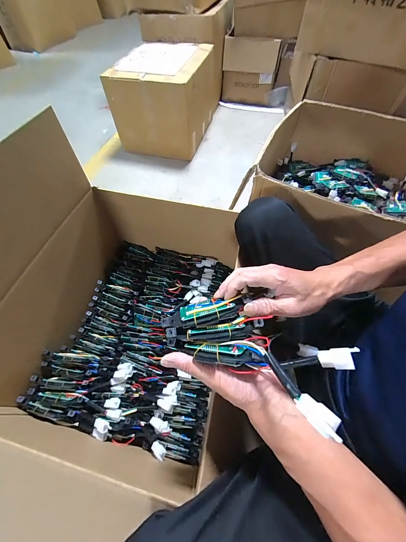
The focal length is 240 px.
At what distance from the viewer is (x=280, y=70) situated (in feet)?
4.561

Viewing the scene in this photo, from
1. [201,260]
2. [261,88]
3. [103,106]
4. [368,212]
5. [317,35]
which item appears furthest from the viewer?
[103,106]

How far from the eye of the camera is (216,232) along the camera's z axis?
0.650 meters

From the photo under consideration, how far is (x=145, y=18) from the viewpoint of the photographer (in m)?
1.189

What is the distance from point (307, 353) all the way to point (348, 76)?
4.187 ft

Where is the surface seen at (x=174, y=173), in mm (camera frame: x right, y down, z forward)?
(-157, -546, 1236)

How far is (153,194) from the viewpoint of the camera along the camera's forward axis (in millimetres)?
1238

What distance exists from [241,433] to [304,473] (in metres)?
0.152

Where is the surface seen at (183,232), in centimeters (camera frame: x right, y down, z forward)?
(-6.0, -12.1, 69.0)

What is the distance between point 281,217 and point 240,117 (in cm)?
143.5

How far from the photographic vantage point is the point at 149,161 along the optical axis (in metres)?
1.373

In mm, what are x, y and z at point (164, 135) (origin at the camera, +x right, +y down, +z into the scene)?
(-219, -763, 1224)

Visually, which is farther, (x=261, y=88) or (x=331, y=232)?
(x=261, y=88)

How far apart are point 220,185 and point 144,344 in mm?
883

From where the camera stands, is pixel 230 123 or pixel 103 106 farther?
pixel 103 106

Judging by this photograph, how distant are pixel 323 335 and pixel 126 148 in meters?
1.397

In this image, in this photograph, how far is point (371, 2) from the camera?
2.463 feet

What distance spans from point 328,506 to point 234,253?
0.529 m

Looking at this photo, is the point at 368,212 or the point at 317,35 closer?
the point at 368,212

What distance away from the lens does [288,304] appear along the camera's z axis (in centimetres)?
32.4

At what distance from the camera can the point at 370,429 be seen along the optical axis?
12.63 inches

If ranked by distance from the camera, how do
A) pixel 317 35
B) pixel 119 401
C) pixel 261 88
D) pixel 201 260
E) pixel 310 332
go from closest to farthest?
pixel 310 332 → pixel 119 401 → pixel 201 260 → pixel 317 35 → pixel 261 88

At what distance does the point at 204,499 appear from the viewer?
1.030 feet
